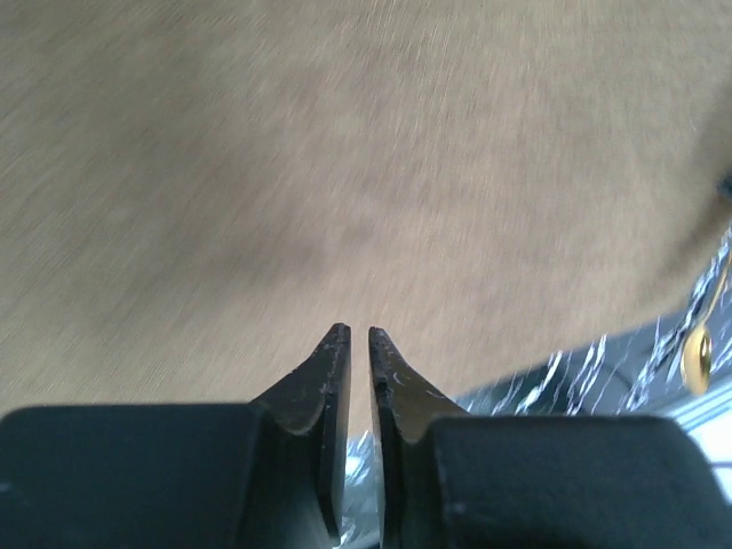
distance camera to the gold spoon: 0.399 m.
